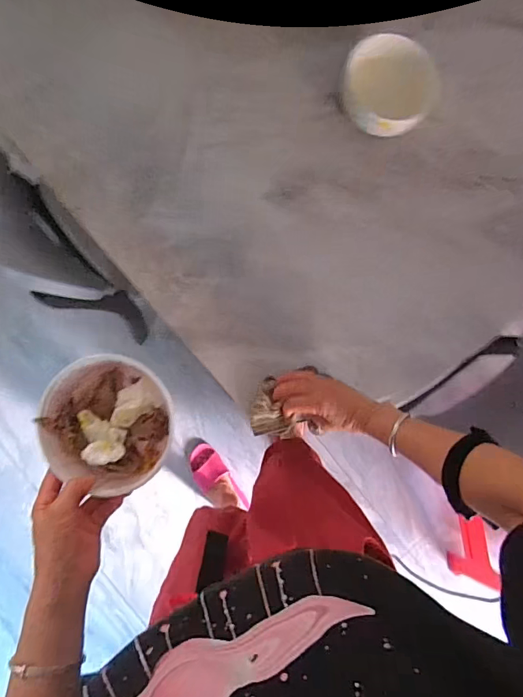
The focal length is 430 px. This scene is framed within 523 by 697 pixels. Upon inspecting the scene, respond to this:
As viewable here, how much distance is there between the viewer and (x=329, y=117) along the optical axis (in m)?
0.655

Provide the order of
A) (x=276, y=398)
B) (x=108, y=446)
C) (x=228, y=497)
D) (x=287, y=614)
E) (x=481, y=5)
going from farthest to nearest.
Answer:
(x=228, y=497) > (x=481, y=5) > (x=276, y=398) > (x=108, y=446) > (x=287, y=614)

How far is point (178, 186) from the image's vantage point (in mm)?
628

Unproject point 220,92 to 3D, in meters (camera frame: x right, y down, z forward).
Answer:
(-0.062, -0.389, 0.655)

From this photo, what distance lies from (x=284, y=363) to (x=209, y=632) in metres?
0.409

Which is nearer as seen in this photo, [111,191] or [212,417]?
[111,191]

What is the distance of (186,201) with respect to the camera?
62.8 cm

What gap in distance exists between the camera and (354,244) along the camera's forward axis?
25.61 inches

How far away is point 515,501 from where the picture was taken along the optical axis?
1.235 feet

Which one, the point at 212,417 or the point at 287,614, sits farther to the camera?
the point at 212,417

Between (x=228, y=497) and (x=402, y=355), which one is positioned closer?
(x=402, y=355)

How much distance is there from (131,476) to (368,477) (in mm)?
1065

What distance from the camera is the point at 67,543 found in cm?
40.9

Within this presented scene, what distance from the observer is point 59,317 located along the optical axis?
4.141ft

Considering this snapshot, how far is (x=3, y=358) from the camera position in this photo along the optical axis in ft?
4.185

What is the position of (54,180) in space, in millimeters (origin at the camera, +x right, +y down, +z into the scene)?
(-299, -242, 624)

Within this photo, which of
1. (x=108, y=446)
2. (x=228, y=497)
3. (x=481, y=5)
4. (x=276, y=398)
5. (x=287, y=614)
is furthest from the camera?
(x=228, y=497)

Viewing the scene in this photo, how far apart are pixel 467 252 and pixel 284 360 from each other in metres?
0.331

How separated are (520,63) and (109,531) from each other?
1411 millimetres

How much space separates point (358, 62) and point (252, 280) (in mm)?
340

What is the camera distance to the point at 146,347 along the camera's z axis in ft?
4.237

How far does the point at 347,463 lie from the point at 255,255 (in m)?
0.907

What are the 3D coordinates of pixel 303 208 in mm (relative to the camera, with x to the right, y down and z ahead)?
(64, -212, 651)
